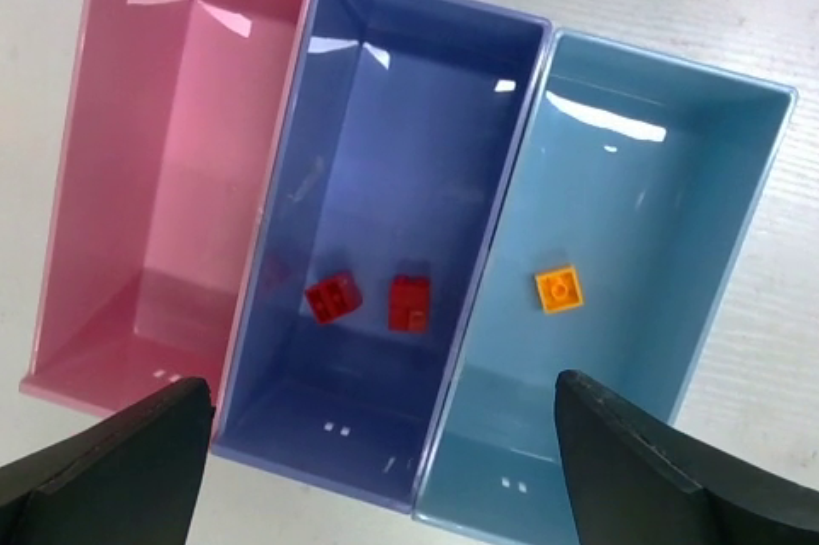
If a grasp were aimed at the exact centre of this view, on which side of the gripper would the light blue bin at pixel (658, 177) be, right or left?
Right
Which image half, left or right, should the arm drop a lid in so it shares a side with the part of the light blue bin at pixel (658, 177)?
Right
